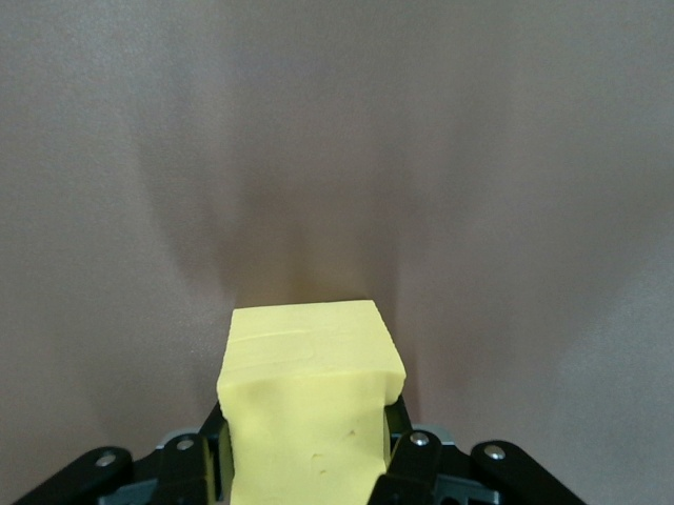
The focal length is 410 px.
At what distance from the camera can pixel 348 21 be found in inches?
5.87

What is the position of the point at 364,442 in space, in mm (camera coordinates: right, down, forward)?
(8, 62, 133)

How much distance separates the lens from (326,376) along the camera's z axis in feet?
0.410

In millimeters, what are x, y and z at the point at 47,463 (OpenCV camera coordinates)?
(-131, 94, 182)

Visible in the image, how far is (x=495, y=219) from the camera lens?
183mm

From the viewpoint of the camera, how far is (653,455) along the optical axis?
247 millimetres

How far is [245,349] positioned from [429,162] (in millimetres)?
104

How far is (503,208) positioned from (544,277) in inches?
1.69

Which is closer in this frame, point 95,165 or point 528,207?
point 95,165

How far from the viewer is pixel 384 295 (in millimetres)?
184

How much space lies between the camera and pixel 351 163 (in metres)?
0.165

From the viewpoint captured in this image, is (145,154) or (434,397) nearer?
(145,154)

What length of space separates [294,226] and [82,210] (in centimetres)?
8.0

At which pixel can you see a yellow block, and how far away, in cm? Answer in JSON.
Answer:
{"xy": [308, 395], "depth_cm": 12.6}

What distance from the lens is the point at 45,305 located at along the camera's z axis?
16.1 centimetres

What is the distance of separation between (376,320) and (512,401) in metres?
0.109

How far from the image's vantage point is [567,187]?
0.184 m

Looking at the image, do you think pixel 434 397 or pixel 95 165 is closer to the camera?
pixel 95 165
